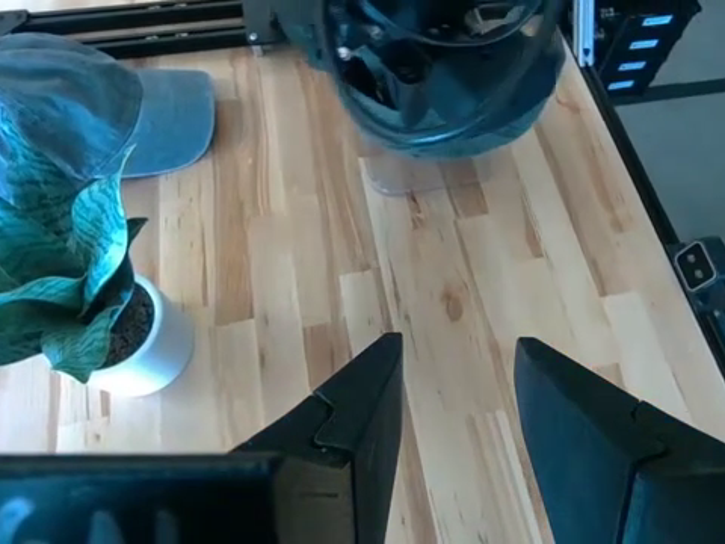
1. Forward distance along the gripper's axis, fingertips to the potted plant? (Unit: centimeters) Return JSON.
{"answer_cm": 20.9}
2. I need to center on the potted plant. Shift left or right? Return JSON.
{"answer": "left"}
